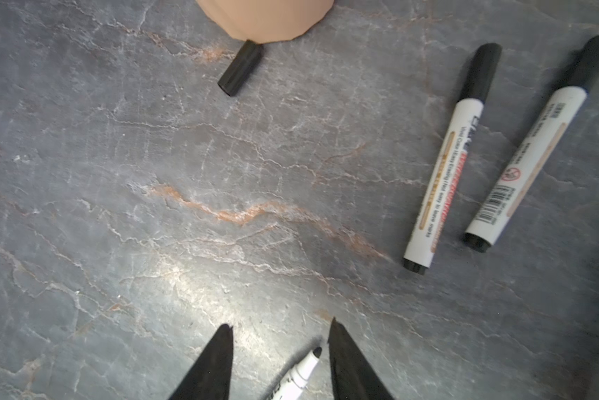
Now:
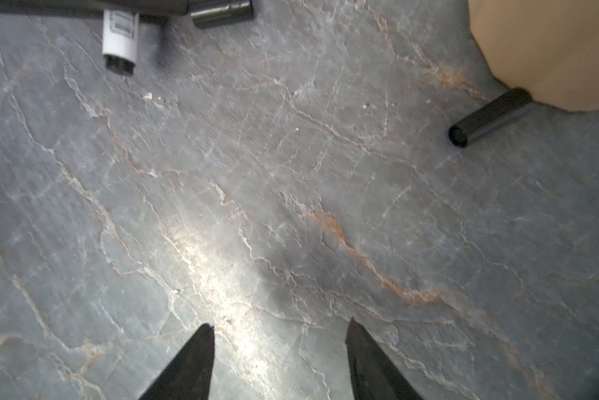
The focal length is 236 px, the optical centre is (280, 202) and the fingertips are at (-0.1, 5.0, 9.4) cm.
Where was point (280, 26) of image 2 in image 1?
[90, 70]
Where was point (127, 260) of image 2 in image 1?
[37, 284]
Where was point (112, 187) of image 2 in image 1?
[10, 234]
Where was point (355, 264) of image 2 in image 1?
[195, 212]
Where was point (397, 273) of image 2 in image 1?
[226, 205]
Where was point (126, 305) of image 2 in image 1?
[46, 319]
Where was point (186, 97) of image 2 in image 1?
[43, 146]
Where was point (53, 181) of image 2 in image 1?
out of view
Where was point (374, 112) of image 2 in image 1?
[171, 99]
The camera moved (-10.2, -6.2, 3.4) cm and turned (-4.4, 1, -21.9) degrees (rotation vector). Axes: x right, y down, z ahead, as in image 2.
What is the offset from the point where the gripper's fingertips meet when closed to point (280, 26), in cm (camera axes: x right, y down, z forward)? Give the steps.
Match in image 1: (90, 70)
Lens distortion: small
Without the rotation = (90, 70) rotated by (4.4, -1, 21.9) degrees = (143, -25)
Parallax in x = 143 - 280 = -137 px
Pixels from centre = 143 - 280 = -137 px
Depth = (focal length * move right - pixels from centre * move ahead) / parallax = (236 * (-10.2) - (-137) * 3.4) / (-137) = (-2407.2 - (-465.8)) / (-137) = -1941.4 / (-137) = 14.2 cm
Right of the camera ~ 0.0 cm
Down from the camera ~ -9.9 cm
Offset = (right, down, depth) - fingertips = (0.0, -9.9, 14.2) - (-0.1, 5.0, 9.4) = (0.1, -14.9, 4.8) cm
Between the fingers? no
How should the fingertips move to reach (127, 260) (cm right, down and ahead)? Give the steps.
Match in image 1: (37, 284)
Lens distortion: small
Without the rotation = (37, 284) rotated by (4.4, -1, 21.9) degrees = (21, 169)
Parallax in x = 21 - 127 = -106 px
Pixels from centre = 21 - 280 = -259 px
Depth = (focal length * move right - pixels from centre * move ahead) / parallax = (236 * (-10.2) - (-259) * 3.4) / (-106) = (-2407.2 - (-880.6)) / (-106) = -1526.6 / (-106) = 14.4 cm
Right of the camera ~ -9.3 cm
Down from the camera ~ 3.3 cm
Offset = (right, down, depth) - fingertips = (-9.3, 3.3, 14.4) - (-0.1, 5.0, 9.4) = (-9.2, -1.7, 5.0) cm
Between the fingers? no
